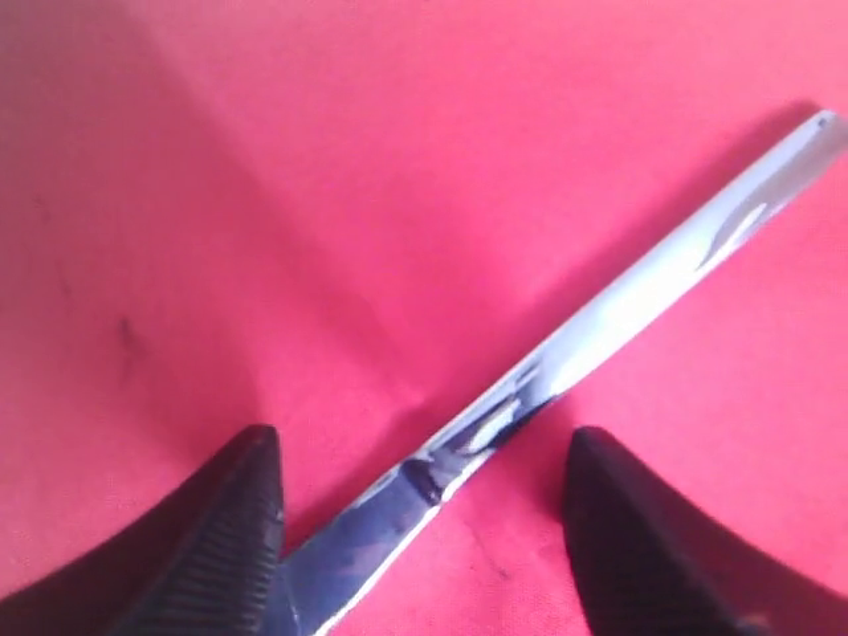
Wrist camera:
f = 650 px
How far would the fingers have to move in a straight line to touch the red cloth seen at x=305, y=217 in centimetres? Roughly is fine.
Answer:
about 5 cm
